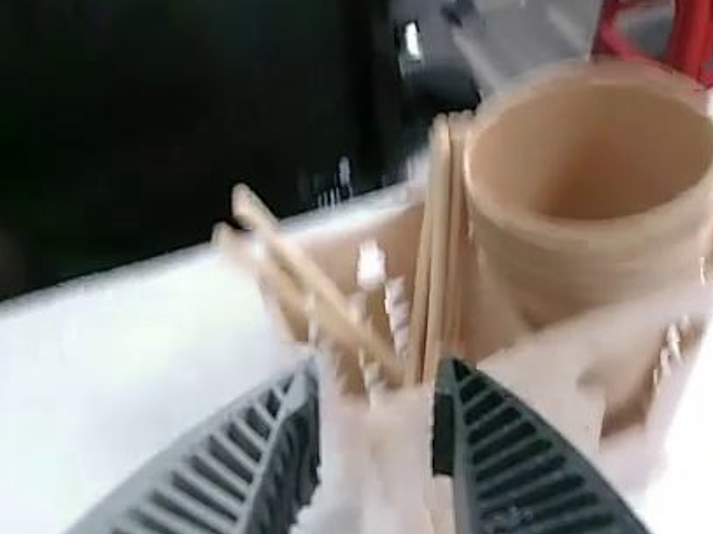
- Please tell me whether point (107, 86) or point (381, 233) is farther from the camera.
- point (107, 86)
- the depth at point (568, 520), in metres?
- 0.093 metres
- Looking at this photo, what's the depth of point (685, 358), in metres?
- 0.275 metres
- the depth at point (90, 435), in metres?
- 0.382 metres
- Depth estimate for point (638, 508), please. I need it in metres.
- 0.333 metres
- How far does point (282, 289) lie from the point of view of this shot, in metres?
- 0.254 metres
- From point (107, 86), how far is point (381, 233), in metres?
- 0.372 metres
